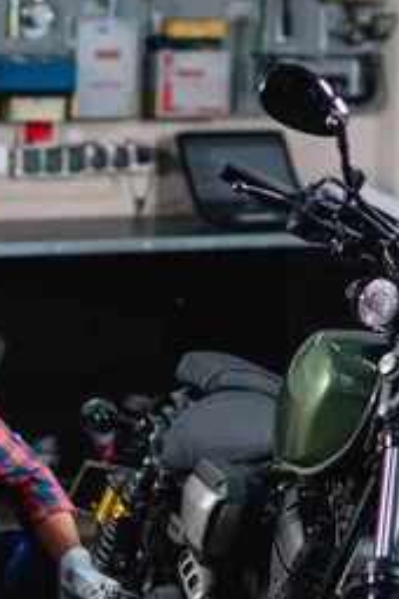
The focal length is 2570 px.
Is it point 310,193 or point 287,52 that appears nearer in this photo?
point 310,193

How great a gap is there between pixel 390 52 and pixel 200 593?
3528mm

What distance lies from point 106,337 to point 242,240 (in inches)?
27.0

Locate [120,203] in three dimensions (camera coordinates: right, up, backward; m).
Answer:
(-0.22, 0.27, -7.25)

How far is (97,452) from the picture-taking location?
23.3 ft

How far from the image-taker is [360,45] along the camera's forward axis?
24.5 ft

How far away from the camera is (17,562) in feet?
14.7

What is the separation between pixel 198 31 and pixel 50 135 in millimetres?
511

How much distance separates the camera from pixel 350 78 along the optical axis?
745cm

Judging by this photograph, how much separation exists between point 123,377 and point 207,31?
1006 mm

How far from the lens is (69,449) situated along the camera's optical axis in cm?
721

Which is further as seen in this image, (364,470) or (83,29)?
(83,29)

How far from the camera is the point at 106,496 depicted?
4.57 m

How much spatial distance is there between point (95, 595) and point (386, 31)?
3465 millimetres

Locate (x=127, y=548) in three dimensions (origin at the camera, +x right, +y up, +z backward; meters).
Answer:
(-0.13, -0.44, -4.54)

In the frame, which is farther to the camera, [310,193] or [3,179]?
[3,179]

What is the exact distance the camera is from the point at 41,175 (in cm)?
711

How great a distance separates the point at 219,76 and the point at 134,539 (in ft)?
9.69

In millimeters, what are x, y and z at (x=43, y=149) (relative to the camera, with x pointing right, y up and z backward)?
(-431, 414, -7095)

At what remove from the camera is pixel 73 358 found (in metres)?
7.25

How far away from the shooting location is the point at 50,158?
23.3 feet
